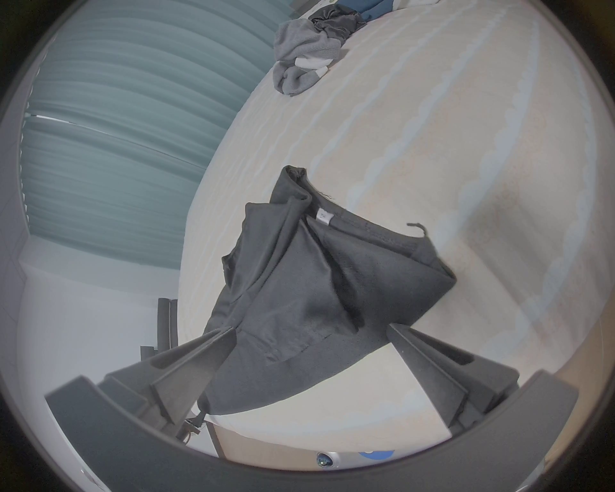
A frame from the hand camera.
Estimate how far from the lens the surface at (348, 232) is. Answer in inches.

5.6 in

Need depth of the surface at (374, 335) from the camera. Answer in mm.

98 mm

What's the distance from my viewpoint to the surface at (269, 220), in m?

0.216 m

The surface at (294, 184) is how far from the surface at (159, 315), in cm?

249.3 cm

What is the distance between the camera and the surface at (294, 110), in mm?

270 mm

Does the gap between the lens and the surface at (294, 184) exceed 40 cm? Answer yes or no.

no

